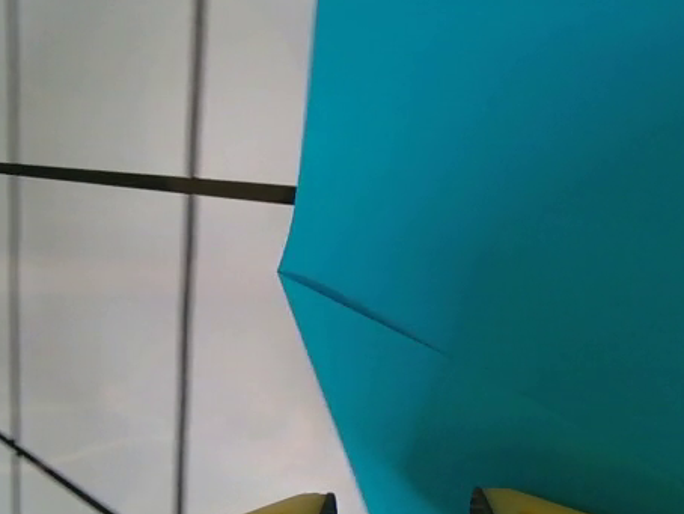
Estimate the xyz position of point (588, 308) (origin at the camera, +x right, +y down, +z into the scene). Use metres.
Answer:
(0.035, 0.007, 0.082)

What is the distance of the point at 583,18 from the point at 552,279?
0.123 feet

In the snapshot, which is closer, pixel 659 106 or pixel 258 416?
pixel 659 106

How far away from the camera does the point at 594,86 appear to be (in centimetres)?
8.3

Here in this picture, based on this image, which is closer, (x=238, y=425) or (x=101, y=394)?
(x=238, y=425)

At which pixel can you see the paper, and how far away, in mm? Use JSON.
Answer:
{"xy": [573, 192], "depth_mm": 84}

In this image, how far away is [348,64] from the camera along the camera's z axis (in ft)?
0.375

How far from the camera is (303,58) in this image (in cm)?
12.4

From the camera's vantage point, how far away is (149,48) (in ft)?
0.521

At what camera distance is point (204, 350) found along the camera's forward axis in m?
0.148

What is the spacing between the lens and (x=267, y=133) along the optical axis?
13.1cm

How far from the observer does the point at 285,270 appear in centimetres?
12.7

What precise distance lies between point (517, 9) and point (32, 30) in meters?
0.169

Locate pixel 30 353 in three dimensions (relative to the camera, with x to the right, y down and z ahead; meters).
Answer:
(-0.107, 0.034, 0.211)

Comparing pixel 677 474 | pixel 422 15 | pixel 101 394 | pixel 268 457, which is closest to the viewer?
pixel 677 474

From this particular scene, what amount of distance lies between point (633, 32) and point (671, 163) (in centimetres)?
1.9

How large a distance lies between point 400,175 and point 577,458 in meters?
0.054

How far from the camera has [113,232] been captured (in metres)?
0.173
